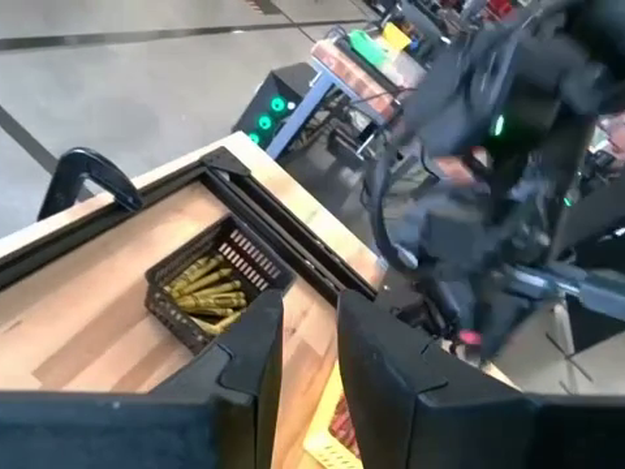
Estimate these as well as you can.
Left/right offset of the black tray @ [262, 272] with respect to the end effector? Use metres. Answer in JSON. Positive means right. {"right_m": -0.027}
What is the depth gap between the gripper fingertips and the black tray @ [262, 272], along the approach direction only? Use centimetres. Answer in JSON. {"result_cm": 36.7}
